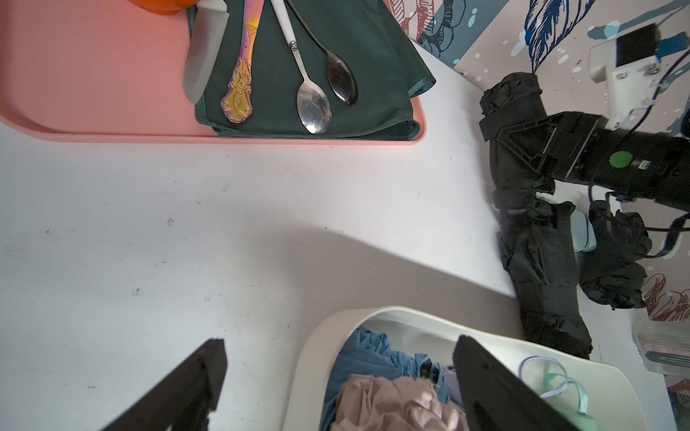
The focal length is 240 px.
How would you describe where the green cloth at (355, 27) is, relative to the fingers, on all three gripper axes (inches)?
right by 0.7, up by 5.6 and forward by 11.8
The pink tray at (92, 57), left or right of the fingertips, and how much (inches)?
left by 7.5
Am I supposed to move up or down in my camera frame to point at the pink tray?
up
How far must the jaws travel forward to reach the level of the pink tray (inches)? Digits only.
6.0
